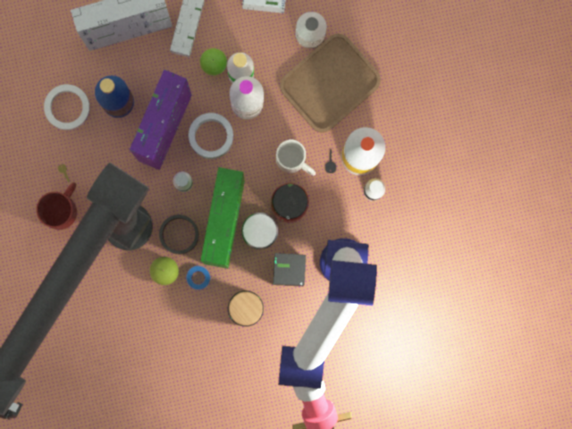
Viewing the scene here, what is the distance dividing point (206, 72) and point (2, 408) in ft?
3.200

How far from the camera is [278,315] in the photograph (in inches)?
162.56

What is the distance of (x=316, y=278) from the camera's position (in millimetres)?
4135

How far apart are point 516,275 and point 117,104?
39.89 inches

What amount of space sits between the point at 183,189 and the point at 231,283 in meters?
0.252

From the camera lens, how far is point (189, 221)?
13.420 feet

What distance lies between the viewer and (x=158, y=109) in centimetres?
386.2

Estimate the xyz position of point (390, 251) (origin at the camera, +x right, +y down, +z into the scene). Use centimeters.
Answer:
(24.4, 8.7, 414.1)

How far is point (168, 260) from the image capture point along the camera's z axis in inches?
160.68

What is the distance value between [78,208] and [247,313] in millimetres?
481

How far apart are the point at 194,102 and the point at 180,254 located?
359 millimetres

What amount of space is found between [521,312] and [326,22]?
0.820 m

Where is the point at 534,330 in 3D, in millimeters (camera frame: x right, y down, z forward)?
(580, 271, 4135)

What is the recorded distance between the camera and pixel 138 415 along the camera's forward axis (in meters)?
4.111

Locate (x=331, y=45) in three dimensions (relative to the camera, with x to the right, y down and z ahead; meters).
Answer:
(0.106, -0.399, 4.164)

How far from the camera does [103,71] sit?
415.6cm

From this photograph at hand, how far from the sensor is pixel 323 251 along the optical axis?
4.106 meters

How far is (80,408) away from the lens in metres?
4.110
